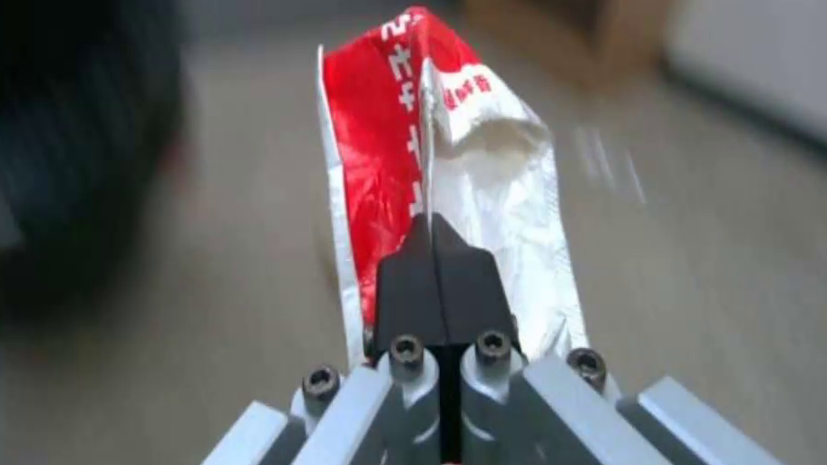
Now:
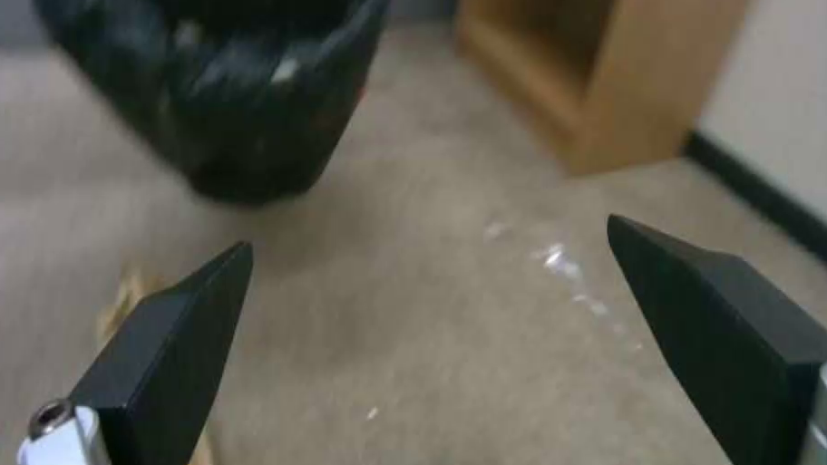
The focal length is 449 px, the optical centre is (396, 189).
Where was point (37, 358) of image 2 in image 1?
[299, 332]
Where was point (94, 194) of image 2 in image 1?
[263, 213]
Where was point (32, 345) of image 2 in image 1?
[289, 325]
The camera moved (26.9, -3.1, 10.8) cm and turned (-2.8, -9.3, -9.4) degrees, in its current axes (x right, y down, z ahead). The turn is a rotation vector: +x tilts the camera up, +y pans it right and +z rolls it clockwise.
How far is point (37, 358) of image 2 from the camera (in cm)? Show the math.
Match in image 1: (299, 332)
Lens distortion: small, but non-square pixels can throw off triangulation
Depth ≈ 38.0 cm
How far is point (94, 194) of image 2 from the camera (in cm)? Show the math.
Match in image 1: (263, 213)
Lens distortion: small
Without the rotation = (263, 213) rotated by (2.8, 9.3, 9.4) degrees = (339, 175)
Shift in x = 339 − 94 = 245 px
Pixels from centre = 339 − 396 = -57 px
Depth = (focal length × move right − pixels from centre × move ahead) ÷ shift = (449 × 26.9 − (-57) × 10.8) ÷ 245 = (12078.1 − (-615.6)) ÷ 245 = 12693.7 ÷ 245 = 51.8 cm
